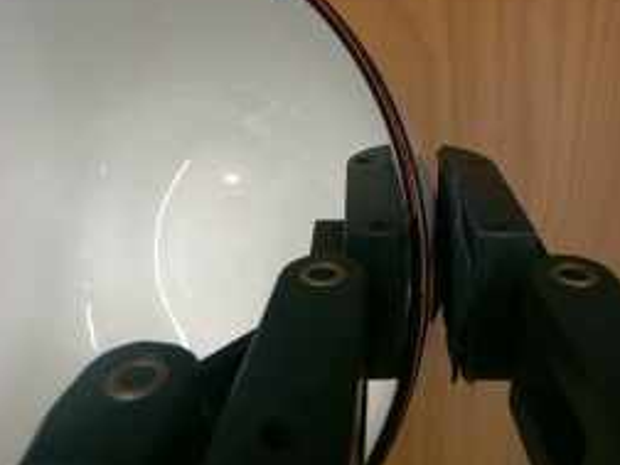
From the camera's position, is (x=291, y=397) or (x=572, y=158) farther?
(x=572, y=158)

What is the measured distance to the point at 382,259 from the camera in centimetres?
8.1

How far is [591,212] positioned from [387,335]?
0.140 m

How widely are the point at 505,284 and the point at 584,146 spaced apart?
13.6cm

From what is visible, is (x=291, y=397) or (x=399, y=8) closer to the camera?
(x=291, y=397)

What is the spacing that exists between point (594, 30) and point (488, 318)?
16.5 cm

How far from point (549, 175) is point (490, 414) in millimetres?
89

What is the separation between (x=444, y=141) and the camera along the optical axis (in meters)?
0.194

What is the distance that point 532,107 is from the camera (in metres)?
0.191

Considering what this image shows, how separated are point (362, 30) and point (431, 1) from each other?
0.029 m

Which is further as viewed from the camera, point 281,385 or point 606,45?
point 606,45

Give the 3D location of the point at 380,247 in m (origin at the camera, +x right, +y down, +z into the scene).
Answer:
(0.011, 0.002, 0.081)

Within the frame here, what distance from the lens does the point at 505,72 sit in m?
0.193

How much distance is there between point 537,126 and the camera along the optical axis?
0.623ft

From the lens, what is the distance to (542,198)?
0.187 meters

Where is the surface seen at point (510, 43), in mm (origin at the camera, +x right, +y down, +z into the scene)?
(76, -72, 194)

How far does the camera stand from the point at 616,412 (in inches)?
1.97

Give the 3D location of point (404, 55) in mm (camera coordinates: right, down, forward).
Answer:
(36, -67, 199)

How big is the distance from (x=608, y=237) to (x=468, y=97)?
0.240 ft

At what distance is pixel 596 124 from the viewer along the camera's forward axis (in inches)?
7.36

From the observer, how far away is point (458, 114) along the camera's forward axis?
194mm
